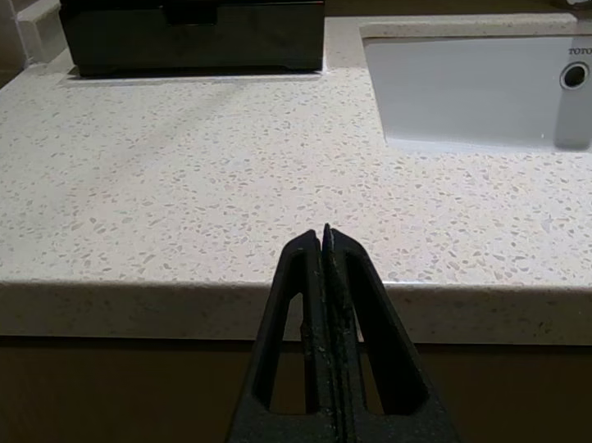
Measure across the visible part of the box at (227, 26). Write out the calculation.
Real size ~ 21.3 cm
Endpoints: (62, 26), (324, 26)
Apparent size = 324 - 62 = 262 px
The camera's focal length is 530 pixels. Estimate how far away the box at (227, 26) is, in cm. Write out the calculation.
Distance from the camera = focal length * real size / apparent size = 530 * 21.3 / 262 = 43.1 cm
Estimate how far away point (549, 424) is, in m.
0.305
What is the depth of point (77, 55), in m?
0.445
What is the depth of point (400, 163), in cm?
33.0
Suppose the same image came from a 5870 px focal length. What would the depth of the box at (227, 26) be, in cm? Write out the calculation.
Distance from the camera = focal length * real size / apparent size = 5870 * 21.3 / 262 = 477.2 cm
